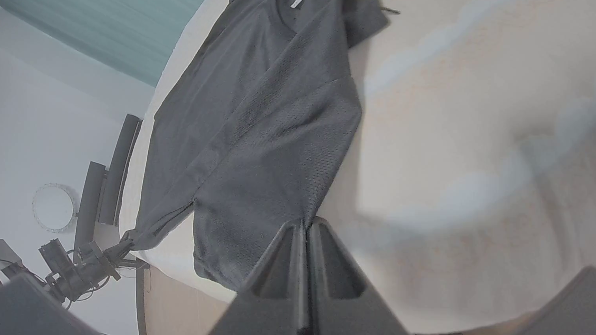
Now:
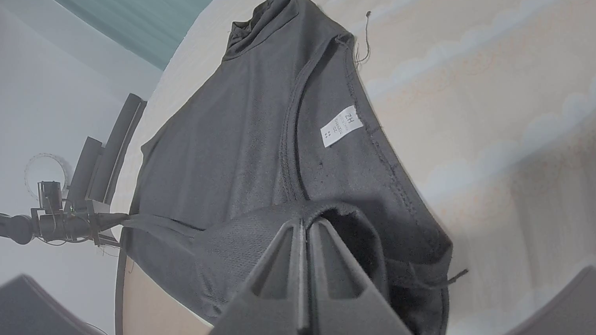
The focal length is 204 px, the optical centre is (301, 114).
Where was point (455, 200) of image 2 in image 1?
[408, 80]
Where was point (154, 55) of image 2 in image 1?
[146, 74]
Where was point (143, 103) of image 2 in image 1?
[140, 121]
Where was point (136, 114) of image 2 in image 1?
[136, 133]
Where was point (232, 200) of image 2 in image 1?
[220, 150]
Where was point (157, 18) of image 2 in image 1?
[144, 36]
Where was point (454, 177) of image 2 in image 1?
[404, 63]
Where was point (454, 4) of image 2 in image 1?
out of view
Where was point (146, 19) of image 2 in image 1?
[134, 39]
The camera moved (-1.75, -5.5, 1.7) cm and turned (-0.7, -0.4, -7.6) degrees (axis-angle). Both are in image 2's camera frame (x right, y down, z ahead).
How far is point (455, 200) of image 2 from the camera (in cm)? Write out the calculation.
In image 1: (408, 80)
Lens distortion: too large to triangulate
Depth ≈ 8.3 cm
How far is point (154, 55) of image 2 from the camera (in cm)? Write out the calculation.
In image 1: (146, 74)
Lens distortion: too large to triangulate
Depth ≈ 204.0 cm
